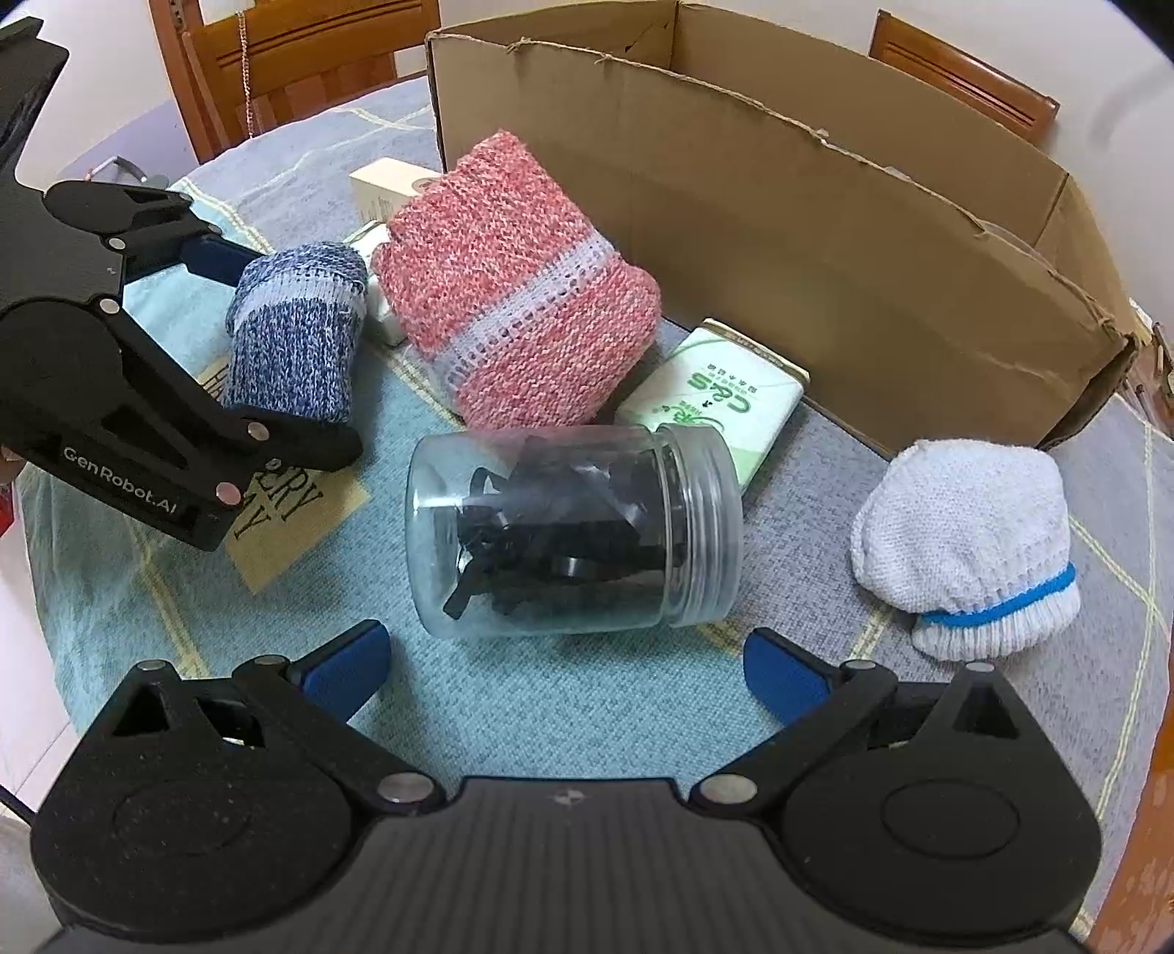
1. For this photo, is the tan box at (381,187) or the cardboard box at (800,194) closer to the camera?
[A] the cardboard box [B] the tan box
[A] the cardboard box
2. For this photo, is the green-white packet at (719,379) or the jar at (532,528) closer to the camera?
[A] the green-white packet [B] the jar
[B] the jar
3. Does the jar at (532,528) measure wider than 2.3 centimetres across?
[A] Yes [B] No
[A] Yes
